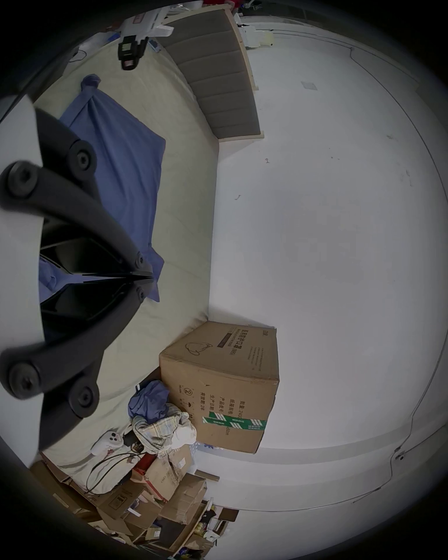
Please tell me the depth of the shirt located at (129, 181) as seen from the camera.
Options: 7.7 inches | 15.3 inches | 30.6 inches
15.3 inches
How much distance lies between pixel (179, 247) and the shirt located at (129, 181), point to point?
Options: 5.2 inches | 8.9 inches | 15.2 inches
15.2 inches
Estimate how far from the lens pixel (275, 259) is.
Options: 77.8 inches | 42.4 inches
42.4 inches
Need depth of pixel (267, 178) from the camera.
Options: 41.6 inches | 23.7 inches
41.6 inches
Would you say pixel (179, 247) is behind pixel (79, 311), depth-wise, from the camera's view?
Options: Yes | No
Yes
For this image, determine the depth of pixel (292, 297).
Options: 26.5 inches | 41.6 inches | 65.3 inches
41.6 inches
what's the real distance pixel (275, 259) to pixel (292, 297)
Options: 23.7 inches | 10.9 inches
10.9 inches
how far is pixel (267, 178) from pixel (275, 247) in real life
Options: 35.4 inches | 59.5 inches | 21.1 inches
21.1 inches
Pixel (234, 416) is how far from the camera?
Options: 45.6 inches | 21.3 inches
21.3 inches
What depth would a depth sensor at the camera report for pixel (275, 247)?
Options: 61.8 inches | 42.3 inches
42.3 inches
